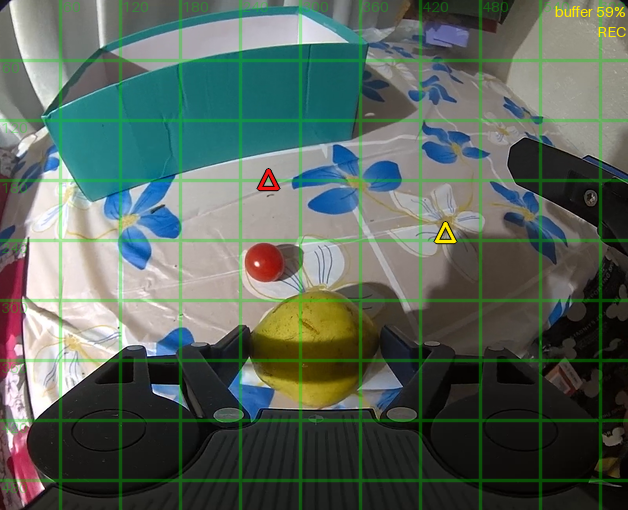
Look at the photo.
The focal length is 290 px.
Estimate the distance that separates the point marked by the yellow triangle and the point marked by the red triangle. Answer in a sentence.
The point marked by the red triangle lies at a distance from the point marked by the yellow triangle of about 162 mm.

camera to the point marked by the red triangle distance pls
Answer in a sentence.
The camera sees the point marked by the red triangle at a depth of 252 mm.

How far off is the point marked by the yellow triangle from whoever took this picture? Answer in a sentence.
By my estimate, the point marked by the yellow triangle is 237 mm from the camera.

